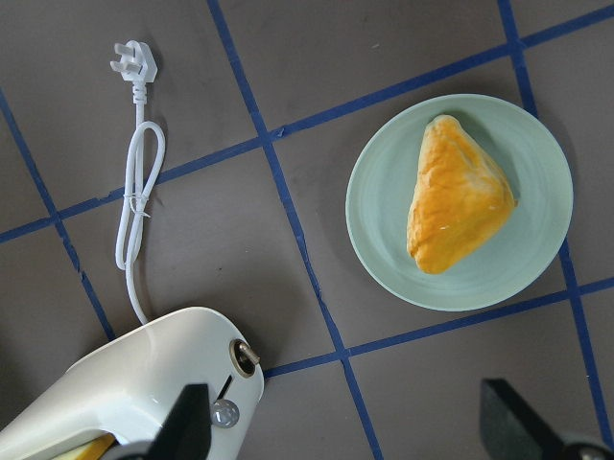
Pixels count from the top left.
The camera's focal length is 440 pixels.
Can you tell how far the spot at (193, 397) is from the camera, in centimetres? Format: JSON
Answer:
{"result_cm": 13.2}
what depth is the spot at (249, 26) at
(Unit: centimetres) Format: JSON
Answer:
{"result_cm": 40.7}
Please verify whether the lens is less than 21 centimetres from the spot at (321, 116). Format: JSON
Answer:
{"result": false}
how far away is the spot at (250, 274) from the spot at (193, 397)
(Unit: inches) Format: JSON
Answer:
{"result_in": 13.3}
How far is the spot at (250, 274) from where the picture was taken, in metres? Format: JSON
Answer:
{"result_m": 0.467}
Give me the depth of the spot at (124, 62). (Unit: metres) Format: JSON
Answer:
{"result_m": 0.410}
